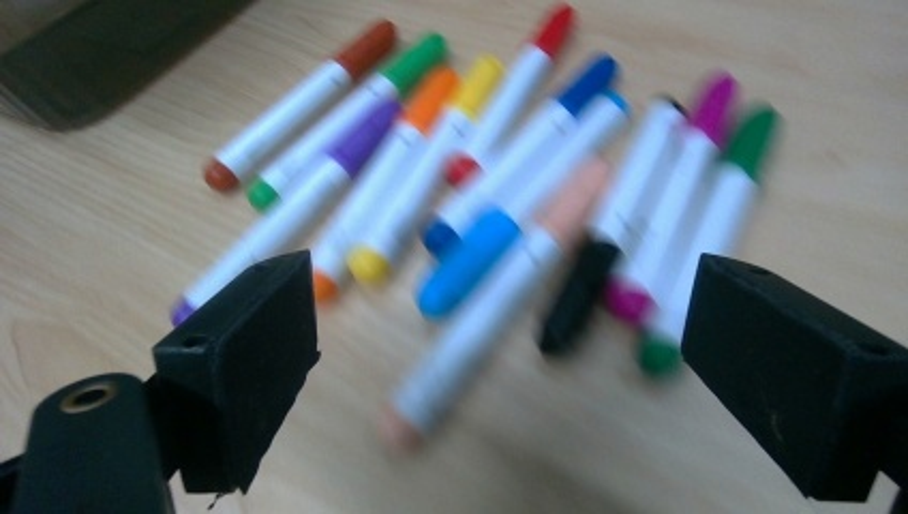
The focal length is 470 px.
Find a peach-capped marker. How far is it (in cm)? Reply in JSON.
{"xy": [433, 386], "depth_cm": 14.4}
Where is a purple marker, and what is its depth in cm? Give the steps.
Location: (273, 236)
Opposite edges: (276, 203), (305, 232)
Apparent size = √((305 - 276)² + (232 - 203)²) = 41 px
Real size ≈ 1.6 cm
Depth = focal length × real size / apparent size = 470 × 1.6 / 41 = 18.3 cm
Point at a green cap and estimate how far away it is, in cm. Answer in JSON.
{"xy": [405, 69], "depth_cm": 23.5}
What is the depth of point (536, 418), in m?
0.149
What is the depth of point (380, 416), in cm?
15.4
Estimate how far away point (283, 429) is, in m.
0.153
